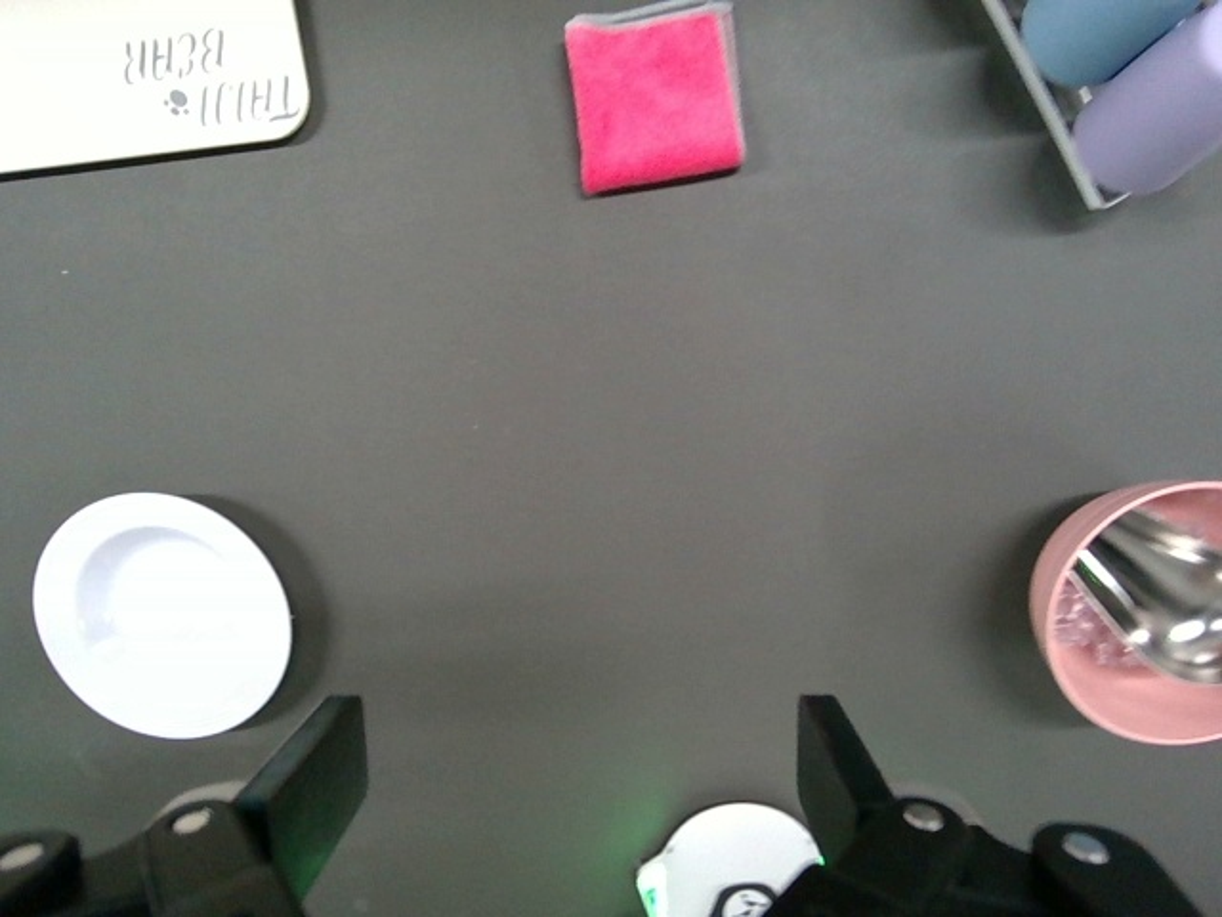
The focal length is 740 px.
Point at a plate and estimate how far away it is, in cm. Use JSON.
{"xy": [163, 619], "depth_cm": 64.3}
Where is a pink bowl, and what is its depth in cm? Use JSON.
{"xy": [1142, 705], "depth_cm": 55.8}
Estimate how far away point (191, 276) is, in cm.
59.3
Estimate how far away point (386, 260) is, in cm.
58.2
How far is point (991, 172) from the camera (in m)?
0.55
